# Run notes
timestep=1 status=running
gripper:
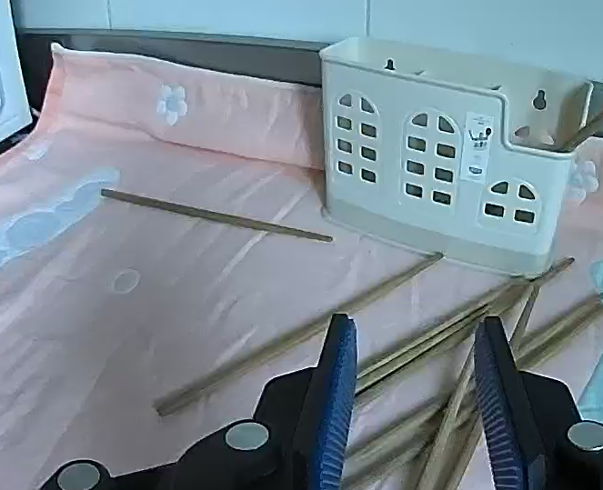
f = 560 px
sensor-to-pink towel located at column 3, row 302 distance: 16 inches
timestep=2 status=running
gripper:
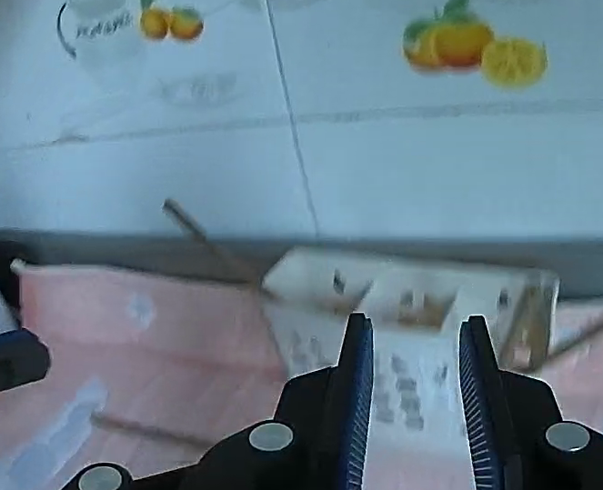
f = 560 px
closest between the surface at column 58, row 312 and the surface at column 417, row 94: the surface at column 417, row 94
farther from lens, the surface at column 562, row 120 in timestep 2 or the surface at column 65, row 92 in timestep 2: the surface at column 65, row 92 in timestep 2
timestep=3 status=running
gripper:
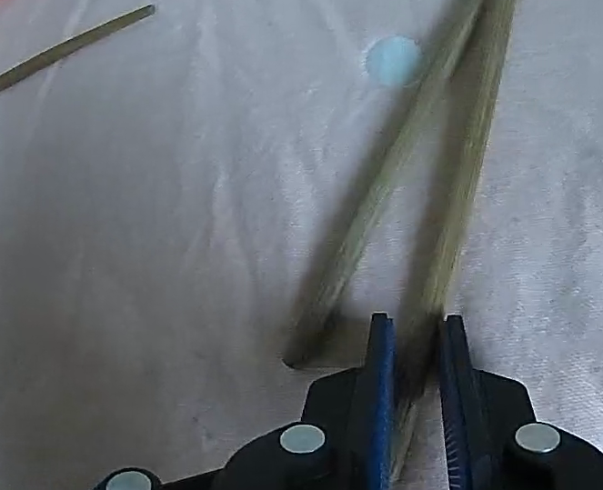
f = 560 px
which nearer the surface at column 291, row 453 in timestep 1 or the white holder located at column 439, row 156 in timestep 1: the surface at column 291, row 453 in timestep 1
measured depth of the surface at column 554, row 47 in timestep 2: 13 inches
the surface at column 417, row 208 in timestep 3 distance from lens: 6 inches
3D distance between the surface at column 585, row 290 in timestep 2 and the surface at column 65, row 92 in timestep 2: 20 inches
